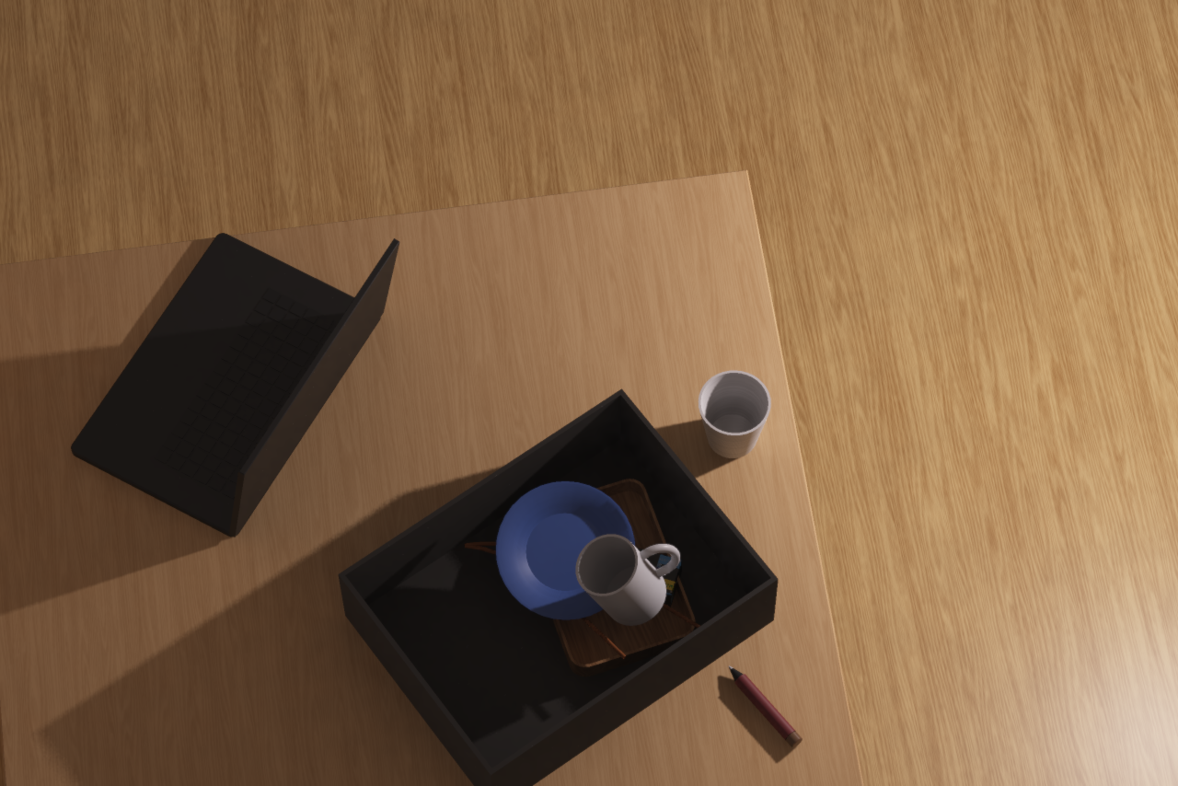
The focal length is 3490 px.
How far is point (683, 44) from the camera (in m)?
5.178
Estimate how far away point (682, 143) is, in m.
5.102
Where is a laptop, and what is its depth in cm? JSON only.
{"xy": [230, 381], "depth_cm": 419.4}
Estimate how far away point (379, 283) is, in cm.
407.3
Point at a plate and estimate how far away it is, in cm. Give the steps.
Position in the image: (555, 546)
Edge pixels: (530, 610), (591, 487)
Apparent span = sqrt((591 - 530)**2 + (610 - 487)**2) = 137 px
True span ~ 15.9 cm
Depth = focal length * true span / apparent span = 3490 * 15.9 / 137 = 405.0 cm
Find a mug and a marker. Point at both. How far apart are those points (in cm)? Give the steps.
Mug: at (624, 577), depth ~ 400.8 cm
Marker: at (766, 708), depth ~ 399.7 cm
Offset in the image plane ~ 22.1 cm
Depth offset = 400.8 - 399.7 = 1.1 cm
Distance = sqrt(offset in the image plane**2 + depth offset**2) = sqrt(22.1**2 + 1.1**2) = 22.1 cm
